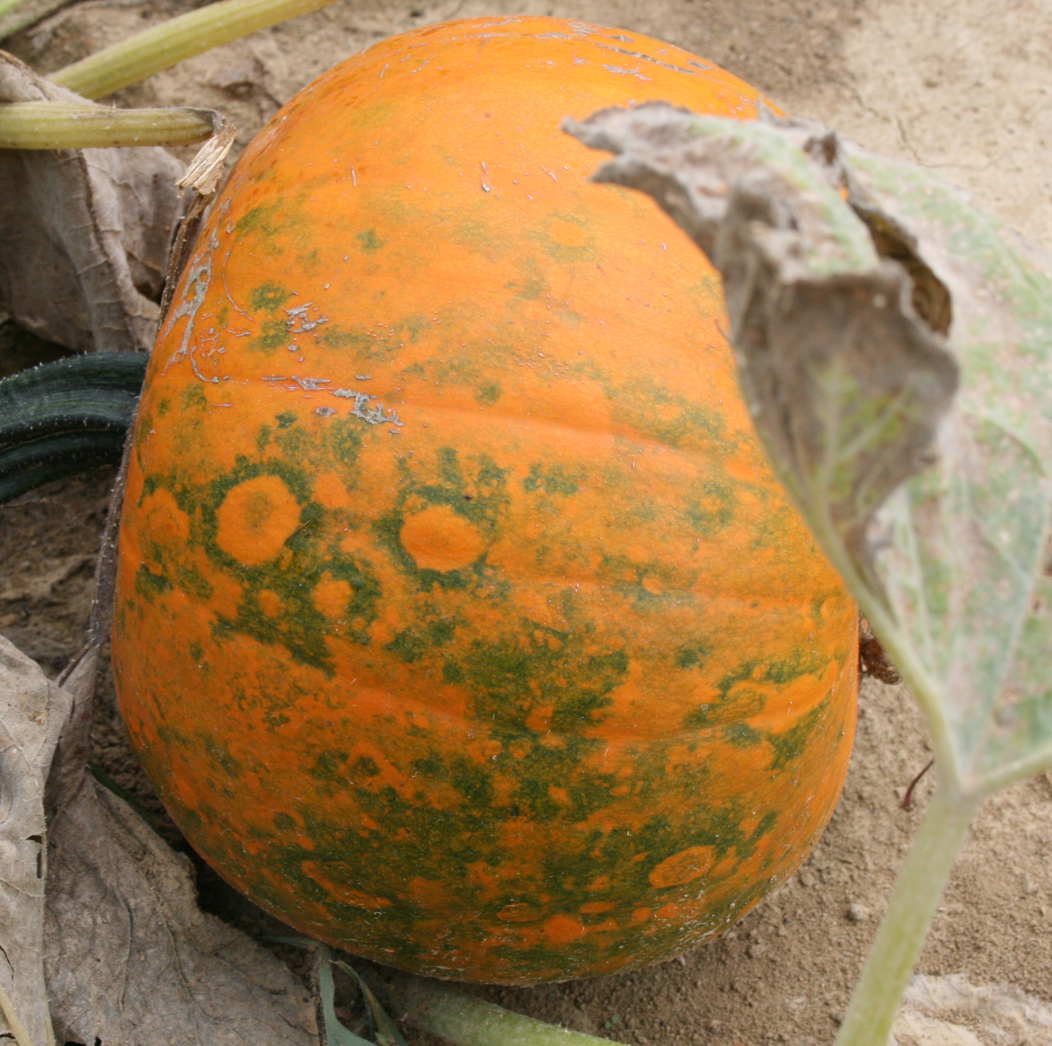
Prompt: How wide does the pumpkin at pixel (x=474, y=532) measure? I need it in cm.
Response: 20.4 cm.

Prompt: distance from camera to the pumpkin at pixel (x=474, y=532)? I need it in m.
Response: 0.504 m.

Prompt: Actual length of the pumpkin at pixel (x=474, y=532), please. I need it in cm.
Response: 29.0 cm.

